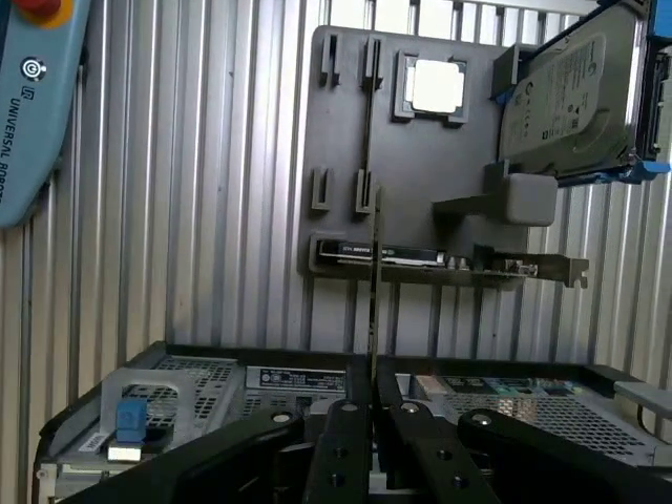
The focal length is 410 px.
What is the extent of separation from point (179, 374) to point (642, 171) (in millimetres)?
276

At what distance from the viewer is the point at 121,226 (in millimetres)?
351

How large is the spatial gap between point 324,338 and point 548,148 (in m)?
0.236

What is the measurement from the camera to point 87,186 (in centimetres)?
34.7

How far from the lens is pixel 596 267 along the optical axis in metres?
0.394

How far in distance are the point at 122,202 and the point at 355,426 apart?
32.6cm

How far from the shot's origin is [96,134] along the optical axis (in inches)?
13.63

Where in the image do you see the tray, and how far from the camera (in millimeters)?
(420,169), 365 millimeters

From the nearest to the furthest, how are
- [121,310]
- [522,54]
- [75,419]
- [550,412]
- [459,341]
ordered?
[75,419] < [550,412] < [522,54] < [121,310] < [459,341]

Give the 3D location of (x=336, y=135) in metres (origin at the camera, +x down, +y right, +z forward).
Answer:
(-0.105, 0.001, 0.357)

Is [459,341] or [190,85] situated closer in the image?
[190,85]

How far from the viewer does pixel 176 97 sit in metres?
0.352

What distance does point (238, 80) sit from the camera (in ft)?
1.164

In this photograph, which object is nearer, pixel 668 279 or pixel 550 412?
pixel 550 412

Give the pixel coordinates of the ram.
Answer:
[375, 295]

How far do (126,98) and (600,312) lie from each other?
0.476 m

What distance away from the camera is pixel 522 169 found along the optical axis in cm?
32.7

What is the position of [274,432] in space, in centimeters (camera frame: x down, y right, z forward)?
(4.1, -1.4, 9.7)

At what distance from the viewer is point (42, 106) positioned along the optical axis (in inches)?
12.03
